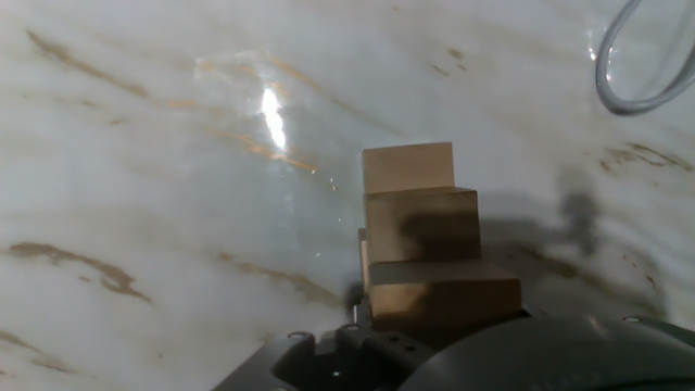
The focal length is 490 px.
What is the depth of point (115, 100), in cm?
36.1
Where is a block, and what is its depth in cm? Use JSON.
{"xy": [408, 167], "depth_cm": 31.2}
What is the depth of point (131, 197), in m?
0.365
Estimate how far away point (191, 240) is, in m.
0.369
